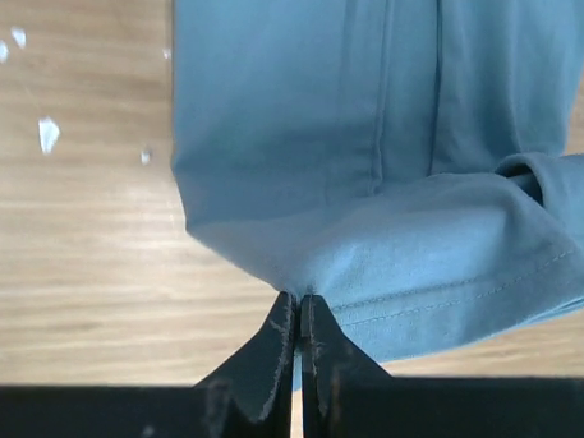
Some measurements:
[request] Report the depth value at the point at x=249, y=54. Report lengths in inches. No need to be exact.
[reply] Around 10 inches
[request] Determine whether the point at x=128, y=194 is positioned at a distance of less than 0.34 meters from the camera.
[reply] Yep
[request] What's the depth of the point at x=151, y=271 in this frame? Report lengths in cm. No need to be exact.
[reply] Around 29 centimeters
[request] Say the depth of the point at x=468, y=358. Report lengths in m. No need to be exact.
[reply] Around 0.39 meters
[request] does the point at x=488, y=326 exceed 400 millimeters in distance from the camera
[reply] Nope
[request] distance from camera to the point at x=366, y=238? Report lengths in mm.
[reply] Around 163 millimeters
